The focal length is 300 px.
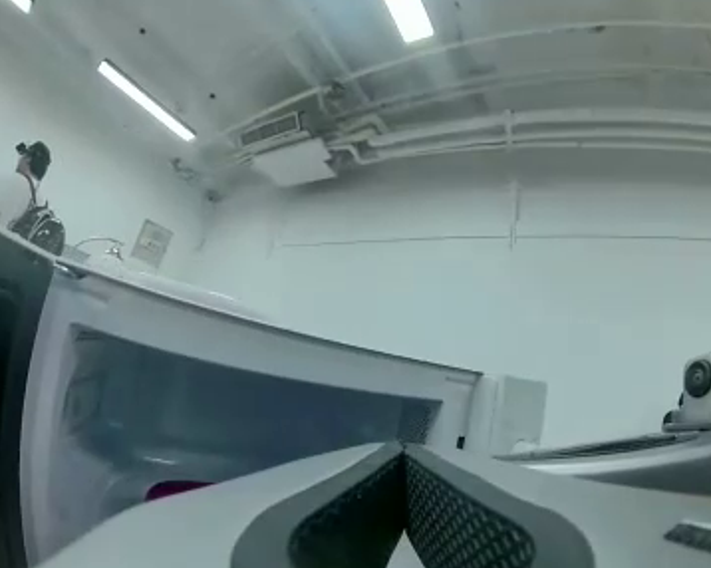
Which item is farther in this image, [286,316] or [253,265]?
[253,265]

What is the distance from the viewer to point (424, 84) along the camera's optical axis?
92.27 inches

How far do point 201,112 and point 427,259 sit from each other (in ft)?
10.652

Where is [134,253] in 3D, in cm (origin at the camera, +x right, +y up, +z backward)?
(-301.4, 42.2, -373.1)

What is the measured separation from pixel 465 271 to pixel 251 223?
2.895 meters

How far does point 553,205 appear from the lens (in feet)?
6.325

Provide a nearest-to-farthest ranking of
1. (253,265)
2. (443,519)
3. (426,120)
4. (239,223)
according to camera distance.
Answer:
(443,519) → (426,120) → (253,265) → (239,223)

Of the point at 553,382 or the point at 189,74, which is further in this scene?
the point at 189,74

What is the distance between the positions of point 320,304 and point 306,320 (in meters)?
0.198

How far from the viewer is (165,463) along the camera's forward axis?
0.350 metres

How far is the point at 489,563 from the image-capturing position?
5.1cm

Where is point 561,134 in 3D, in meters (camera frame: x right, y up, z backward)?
(1.368, 1.060, -1.632)

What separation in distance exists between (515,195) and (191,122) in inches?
148.08

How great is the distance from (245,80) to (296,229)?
1.674 metres

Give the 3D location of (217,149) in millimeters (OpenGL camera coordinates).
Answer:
(-1778, 1678, -3570)

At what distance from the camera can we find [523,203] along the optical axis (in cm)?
206.7

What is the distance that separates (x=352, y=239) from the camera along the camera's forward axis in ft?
9.321

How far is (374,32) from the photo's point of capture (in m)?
2.041

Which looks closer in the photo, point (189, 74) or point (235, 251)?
point (189, 74)

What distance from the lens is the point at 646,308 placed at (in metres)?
1.342

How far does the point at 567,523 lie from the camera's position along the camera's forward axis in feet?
0.140

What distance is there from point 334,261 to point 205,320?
8.806 ft

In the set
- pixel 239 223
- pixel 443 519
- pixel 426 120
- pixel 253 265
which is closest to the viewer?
pixel 443 519
